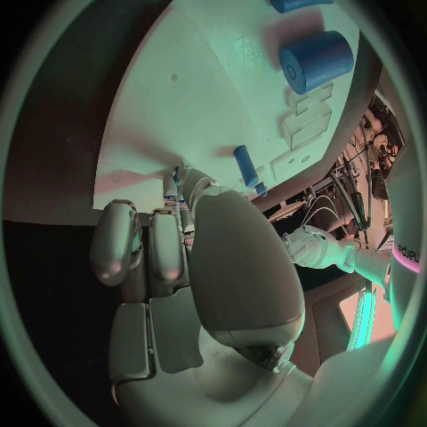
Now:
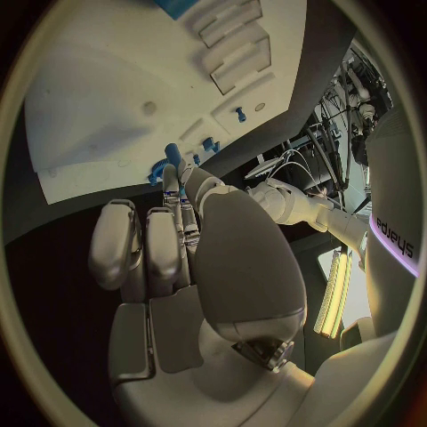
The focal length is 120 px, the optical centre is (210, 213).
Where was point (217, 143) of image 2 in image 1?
[265, 188]
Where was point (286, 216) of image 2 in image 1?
[320, 261]
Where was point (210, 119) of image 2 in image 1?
[268, 167]
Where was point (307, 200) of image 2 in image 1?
[337, 243]
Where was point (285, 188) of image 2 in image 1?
[319, 234]
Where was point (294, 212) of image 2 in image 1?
[326, 256]
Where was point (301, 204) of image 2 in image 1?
[332, 248]
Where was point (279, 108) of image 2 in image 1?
[316, 159]
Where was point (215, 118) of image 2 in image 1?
[272, 167]
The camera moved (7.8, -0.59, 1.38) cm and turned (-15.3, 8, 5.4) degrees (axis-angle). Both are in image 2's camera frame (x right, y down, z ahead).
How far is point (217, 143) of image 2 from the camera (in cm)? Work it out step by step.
Match in image 1: (265, 188)
Lens distortion: too large to triangulate
Depth ≈ 26.6 cm
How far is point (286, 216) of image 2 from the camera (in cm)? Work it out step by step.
Match in image 1: (320, 261)
Lens distortion: too large to triangulate
Depth ≈ 32.5 cm
